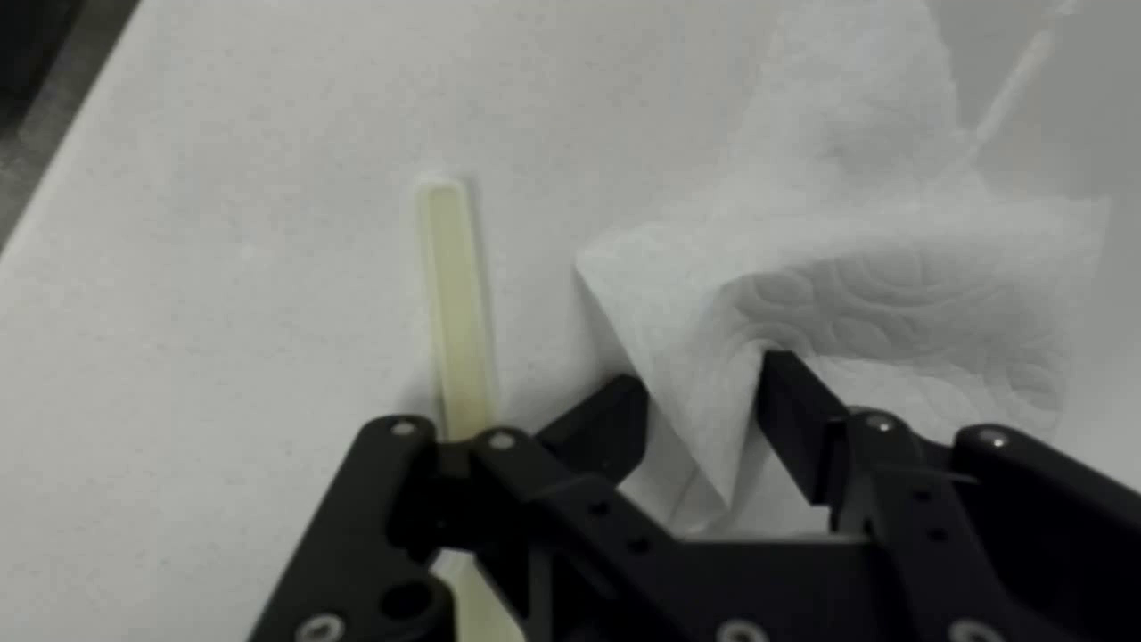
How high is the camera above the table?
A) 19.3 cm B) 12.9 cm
B)

